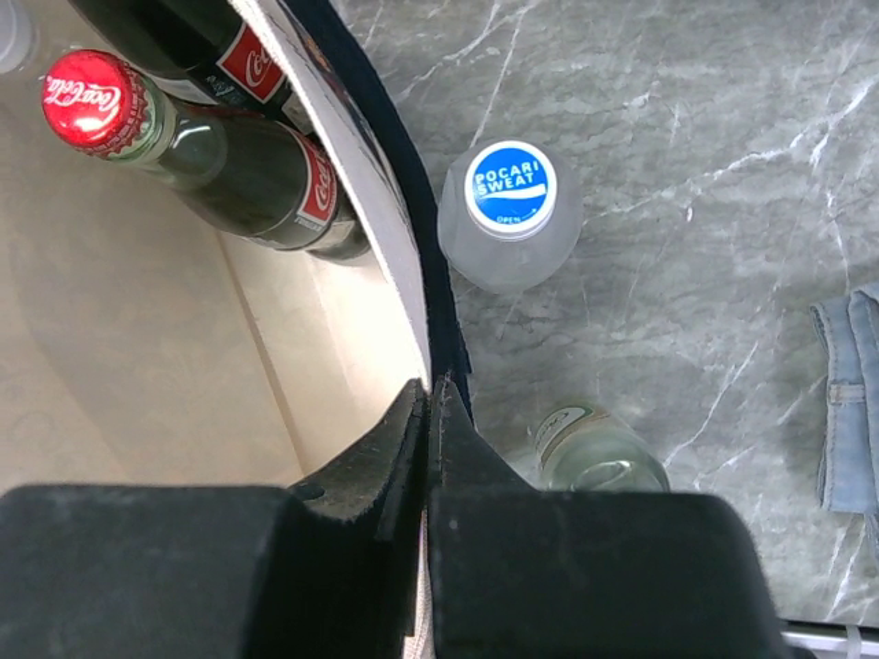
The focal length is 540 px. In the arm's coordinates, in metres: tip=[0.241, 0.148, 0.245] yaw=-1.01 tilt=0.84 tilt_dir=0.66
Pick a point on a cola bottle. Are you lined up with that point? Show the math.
Cola bottle: at (252, 175)
Going straight down, the gripper lands at: (482, 339)
Gap right in the picture: about -0.079 m
Gap up in the picture: about 0.076 m
Picture right, in the arm's axes = (cos(yaw), sin(yaw)) = (cos(-1.01), sin(-1.01)) = (0.532, -0.847)
Picture up, in the arm's axes = (-sin(yaw), cos(yaw)) = (0.847, 0.532)
Move = gap right * picture right + gap up * picture up = -0.079 * (0.532, -0.847) + 0.076 * (0.847, 0.532) = (0.022, 0.107) m
Goal = tip + move = (0.241, 0.148) + (0.022, 0.107) = (0.263, 0.255) m
Length of the move = sqrt(0.022^2 + 0.107^2) = 0.109 m
Lined up (within 0.02 m)? 0.109 >= 0.02, so no
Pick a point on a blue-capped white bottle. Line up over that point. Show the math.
Blue-capped white bottle: at (511, 205)
Going straight down, the gripper lands at: (482, 339)
Gap right in the picture: about 0.021 m
Gap up in the picture: about 0.056 m
Picture right, in the arm's axes = (cos(yaw), sin(yaw)) = (cos(-1.01), sin(-1.01)) = (0.532, -0.847)
Picture up, in the arm's axes = (-sin(yaw), cos(yaw)) = (0.847, 0.532)
Move = gap right * picture right + gap up * picture up = 0.021 * (0.532, -0.847) + 0.056 * (0.847, 0.532) = (0.059, 0.012) m
Goal = tip + move = (0.241, 0.148) + (0.059, 0.012) = (0.300, 0.160) m
Length of the move = sqrt(0.059^2 + 0.012^2) = 0.060 m
Lined up before moving (within 0.02 m)? 0.060 >= 0.02, so no
